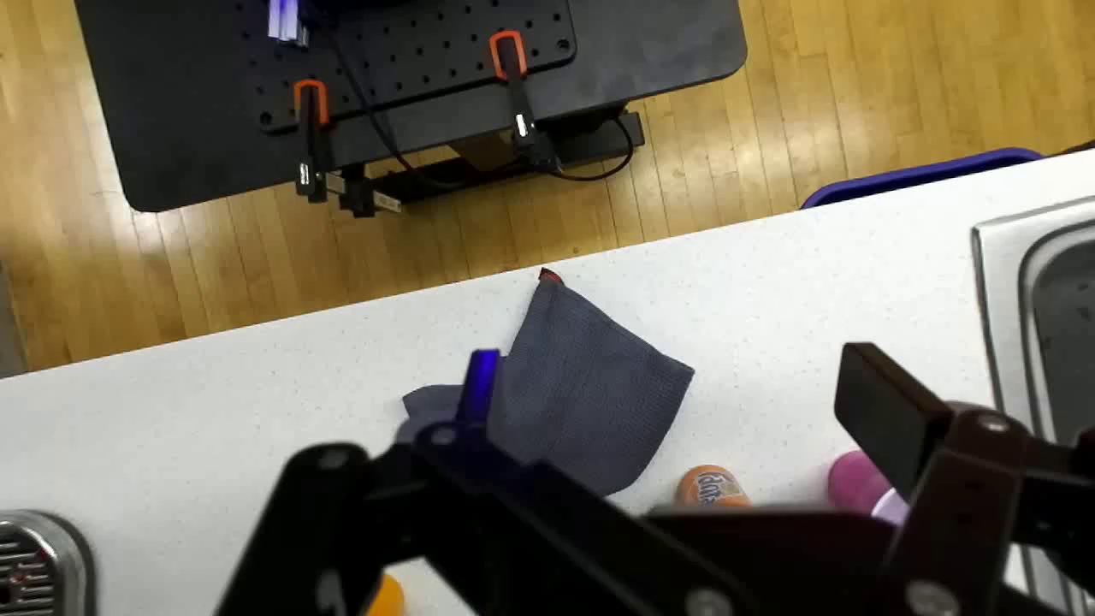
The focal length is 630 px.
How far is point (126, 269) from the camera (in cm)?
157.1
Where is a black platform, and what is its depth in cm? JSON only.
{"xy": [413, 109], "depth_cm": 55.3}
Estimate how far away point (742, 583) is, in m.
0.08
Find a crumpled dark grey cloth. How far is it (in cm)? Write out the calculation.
Pixel: (590, 384)
Opposite edges: (508, 356), (667, 430)
Span in pixels = sqrt((667 - 508)**2 + (430 - 356)**2) = 175 px
Real span ~ 15.4 cm
Depth = focal length * real span / span in pixels = 630 * 15.4 / 175 = 55.4 cm
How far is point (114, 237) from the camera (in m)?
1.57
